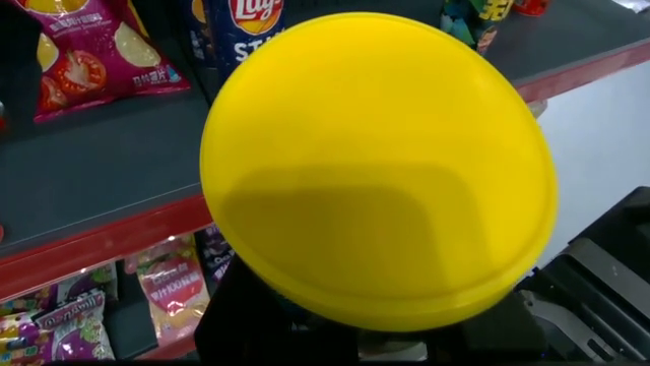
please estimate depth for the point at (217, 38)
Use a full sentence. The point at (217, 38) has a depth from the camera of 0.276 m.
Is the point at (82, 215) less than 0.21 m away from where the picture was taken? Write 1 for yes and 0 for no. 0
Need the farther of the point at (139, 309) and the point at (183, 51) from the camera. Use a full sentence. Between the point at (183, 51) and the point at (139, 309), the one that lies farther from the camera is the point at (139, 309).
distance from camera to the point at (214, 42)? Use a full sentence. The point at (214, 42) has a depth from the camera of 0.286 m.
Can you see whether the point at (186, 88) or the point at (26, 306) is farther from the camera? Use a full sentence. Comparing the point at (186, 88) with the point at (26, 306), the object at greater depth is the point at (26, 306).
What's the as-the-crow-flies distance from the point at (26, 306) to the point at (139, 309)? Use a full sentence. Measured in 3D, the distance from the point at (26, 306) to the point at (139, 309) is 0.198 m.
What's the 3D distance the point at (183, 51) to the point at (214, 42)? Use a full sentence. In the real scene, the point at (183, 51) and the point at (214, 42) are separated by 0.212 m, point to point.
